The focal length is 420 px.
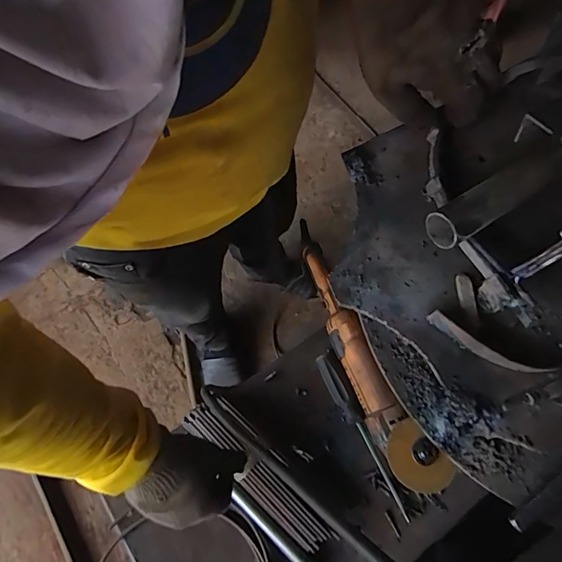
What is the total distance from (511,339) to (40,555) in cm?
115.0

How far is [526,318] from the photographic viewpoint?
321mm

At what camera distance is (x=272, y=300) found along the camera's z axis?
1.238 m

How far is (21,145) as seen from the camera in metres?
0.196

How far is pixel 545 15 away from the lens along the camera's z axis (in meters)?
1.311

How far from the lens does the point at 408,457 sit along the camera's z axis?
0.525 meters

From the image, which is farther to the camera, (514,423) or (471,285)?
(471,285)

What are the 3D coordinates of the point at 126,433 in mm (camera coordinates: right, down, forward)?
(-140, 138, 386)

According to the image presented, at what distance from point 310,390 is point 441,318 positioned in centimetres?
34.2

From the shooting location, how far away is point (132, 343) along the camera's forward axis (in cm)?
117.4

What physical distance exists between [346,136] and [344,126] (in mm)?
40

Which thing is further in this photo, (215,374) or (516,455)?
(215,374)

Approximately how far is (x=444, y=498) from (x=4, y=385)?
1.854ft

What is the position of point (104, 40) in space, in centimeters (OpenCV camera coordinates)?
(-7.5, -10.2, 18.1)

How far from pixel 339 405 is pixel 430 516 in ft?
0.623

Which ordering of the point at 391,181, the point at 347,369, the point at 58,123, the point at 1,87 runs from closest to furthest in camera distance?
1. the point at 1,87
2. the point at 58,123
3. the point at 391,181
4. the point at 347,369

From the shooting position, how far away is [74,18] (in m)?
0.173

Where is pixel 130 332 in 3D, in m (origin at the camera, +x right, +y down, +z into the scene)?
(-0.419, 0.144, 1.180)

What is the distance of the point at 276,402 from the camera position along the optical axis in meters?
0.632

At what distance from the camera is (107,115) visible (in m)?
0.202

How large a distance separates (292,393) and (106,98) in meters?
0.516

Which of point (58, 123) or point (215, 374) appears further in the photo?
point (215, 374)

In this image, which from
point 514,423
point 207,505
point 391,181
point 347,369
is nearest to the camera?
point 514,423
